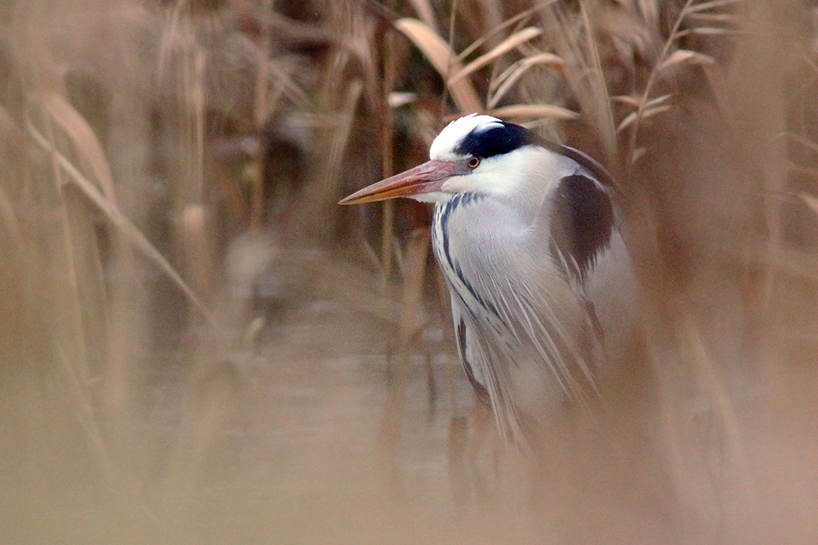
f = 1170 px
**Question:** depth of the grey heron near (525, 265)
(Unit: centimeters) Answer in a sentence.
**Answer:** The distance between the lens and the grey heron near (525, 265) is 111.2 cm.

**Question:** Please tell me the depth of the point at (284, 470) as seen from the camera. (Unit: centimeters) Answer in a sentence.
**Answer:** The distance from the camera to the point at (284, 470) comes out to 109.2 cm.

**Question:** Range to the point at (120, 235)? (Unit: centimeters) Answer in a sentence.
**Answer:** The range from the camera to the point at (120, 235) is 109.4 cm.

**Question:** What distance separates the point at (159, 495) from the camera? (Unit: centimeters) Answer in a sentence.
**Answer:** In this image, the depth of the point at (159, 495) is roughly 109.7 cm.

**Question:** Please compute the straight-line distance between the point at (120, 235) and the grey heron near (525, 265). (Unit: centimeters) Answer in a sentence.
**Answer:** Measured point to point, the point at (120, 235) and the grey heron near (525, 265) are 38.3 cm apart.

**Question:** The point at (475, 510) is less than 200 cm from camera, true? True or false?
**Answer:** True

